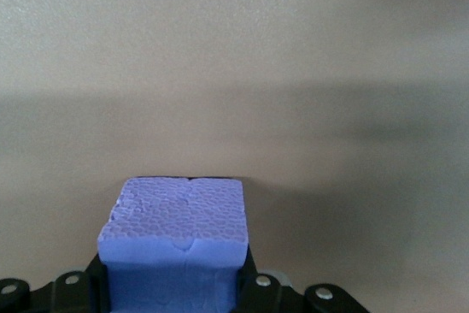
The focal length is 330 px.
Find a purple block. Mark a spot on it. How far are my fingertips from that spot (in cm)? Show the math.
Where the fingertips would meet: at (177, 261), depth ≈ 16.4 cm
Purple block: at (173, 239), depth ≈ 11.4 cm
Forward = object depth − fingertip depth = 11.4 − 16.4 = -5.0 cm
Right of the fingertips ≈ 0.2 cm
Down from the fingertips ≈ -2.6 cm
Total distance = √(forward² + right² + down²) = √((-5.0)² + 0.2² + (-2.6)²) = 5.6 cm
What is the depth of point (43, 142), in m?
0.164
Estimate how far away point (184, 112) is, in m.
0.164
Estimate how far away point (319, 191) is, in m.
0.179
